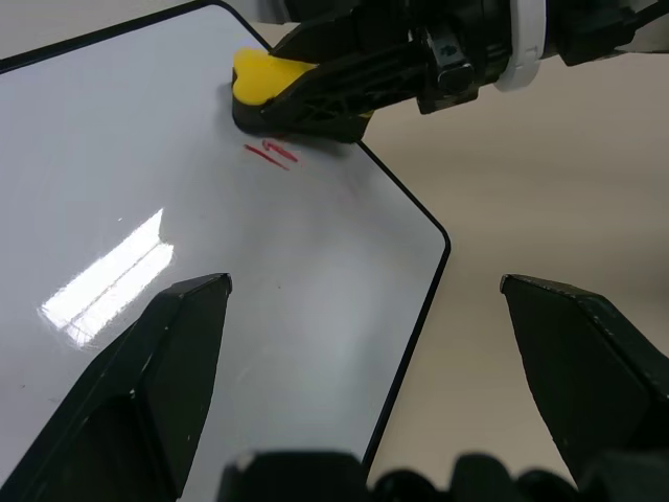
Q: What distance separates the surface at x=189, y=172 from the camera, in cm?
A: It's roughly 18.8 cm from the lens.
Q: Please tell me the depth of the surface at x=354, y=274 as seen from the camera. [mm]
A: Roughly 221 mm.
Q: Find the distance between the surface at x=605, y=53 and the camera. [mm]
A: I'd estimate 163 mm.
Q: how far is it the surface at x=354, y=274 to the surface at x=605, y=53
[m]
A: Best guess: 0.146 m.
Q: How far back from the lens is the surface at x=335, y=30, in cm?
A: It's roughly 19.4 cm from the lens.
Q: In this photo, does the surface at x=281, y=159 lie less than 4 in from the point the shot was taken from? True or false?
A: false
